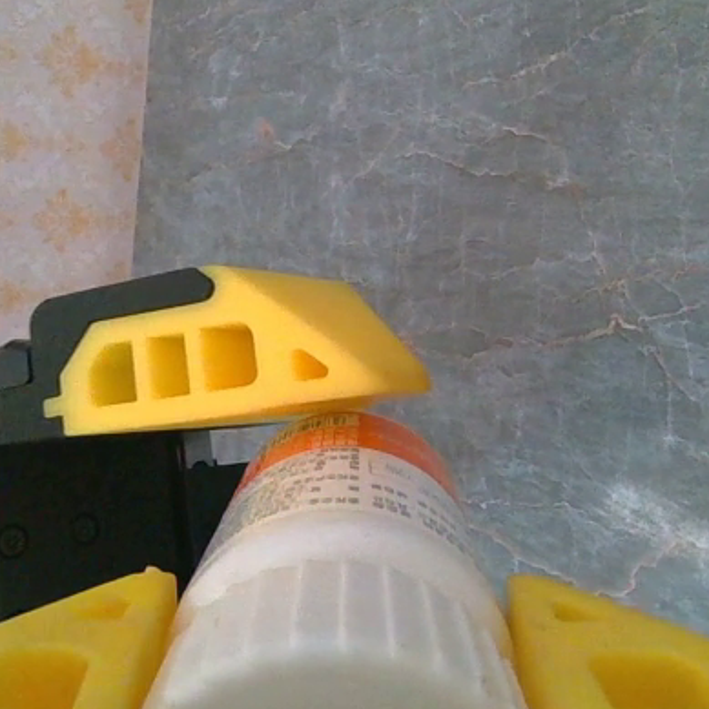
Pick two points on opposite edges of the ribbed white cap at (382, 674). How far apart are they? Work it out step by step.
True size ≈ 3.4 cm
Endpoints: (159, 674), (513, 674)
Apparent size = 513 − 159 = 354 px
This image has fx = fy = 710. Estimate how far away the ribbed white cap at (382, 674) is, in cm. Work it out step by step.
Distance = focal length × true size / apparent size = 710 × 3.4 / 354 = 6.8 cm
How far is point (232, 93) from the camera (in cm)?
49.2
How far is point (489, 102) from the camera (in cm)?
33.8
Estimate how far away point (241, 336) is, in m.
0.120
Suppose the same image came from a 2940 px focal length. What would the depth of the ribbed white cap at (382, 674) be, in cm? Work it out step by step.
Distance = focal length × true size / apparent size = 2940 × 3.4 / 354 = 28.2 cm
